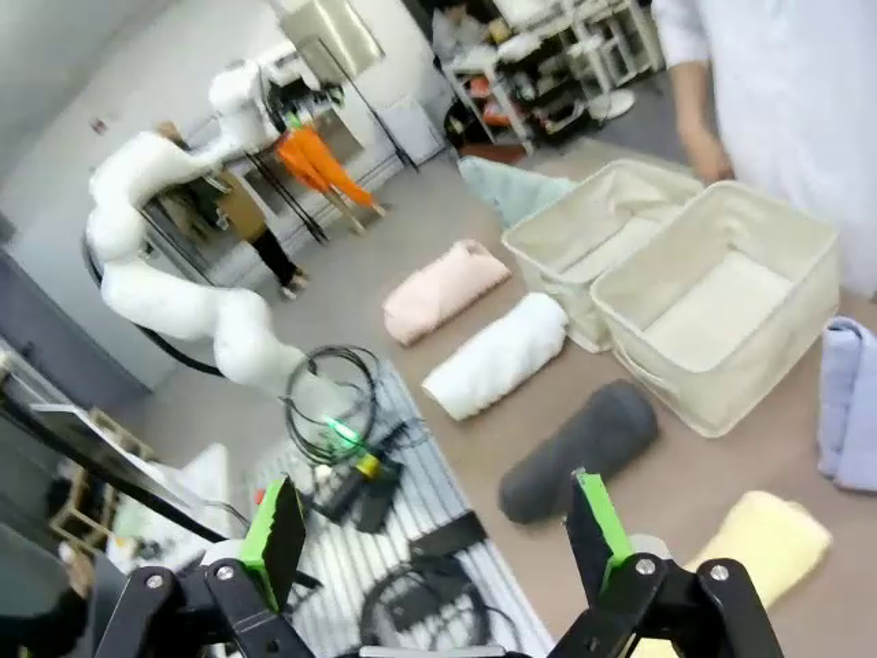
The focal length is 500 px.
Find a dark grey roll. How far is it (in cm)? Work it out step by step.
Pixel: (613, 428)
Edge pixels: (512, 520), (645, 397)
Size in the image = √((645 − 512)² + (520 − 397)²) = 181 px
Physical size ≈ 21.2 cm
Distance = focal length × physical size / size in the image = 500 × 21.2 / 181 = 58.6 cm
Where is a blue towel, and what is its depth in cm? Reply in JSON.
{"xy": [847, 383], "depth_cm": 34.2}
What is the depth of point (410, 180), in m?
4.125
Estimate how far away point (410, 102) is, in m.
3.860
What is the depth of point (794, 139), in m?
0.494
